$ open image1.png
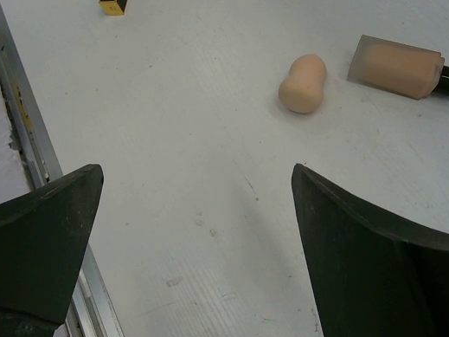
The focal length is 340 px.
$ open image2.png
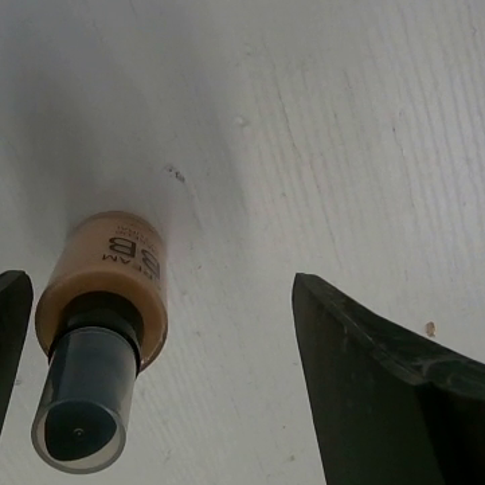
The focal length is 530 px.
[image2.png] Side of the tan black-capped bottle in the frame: left.
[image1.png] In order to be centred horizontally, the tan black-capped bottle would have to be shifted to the left.
